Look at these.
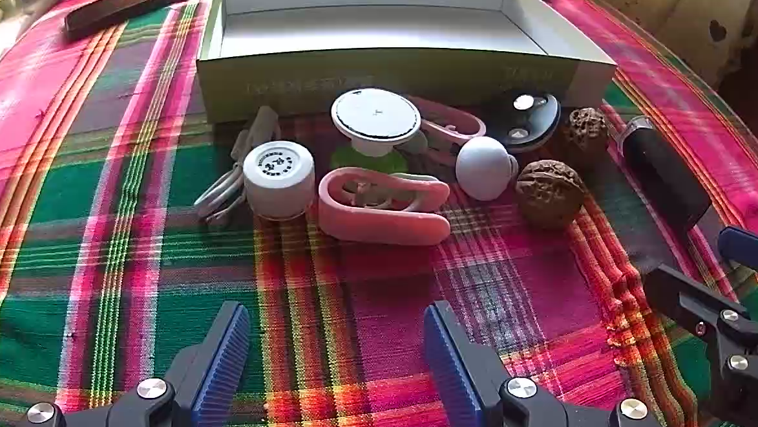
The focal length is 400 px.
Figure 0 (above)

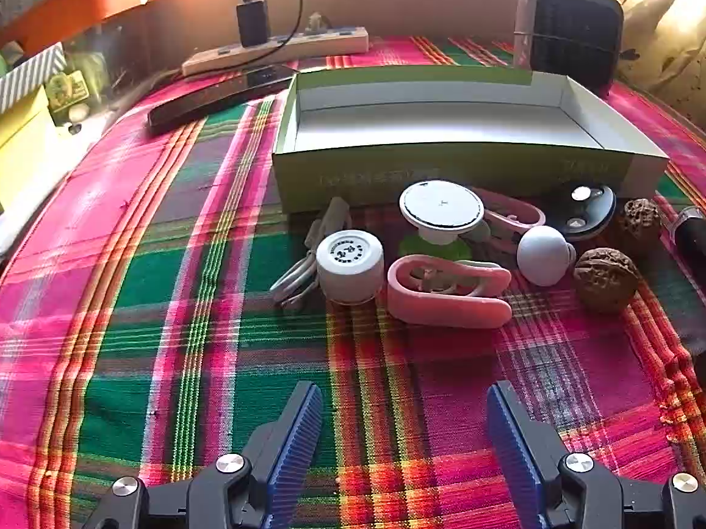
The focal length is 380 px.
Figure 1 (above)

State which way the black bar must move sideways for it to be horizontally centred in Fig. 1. Right.
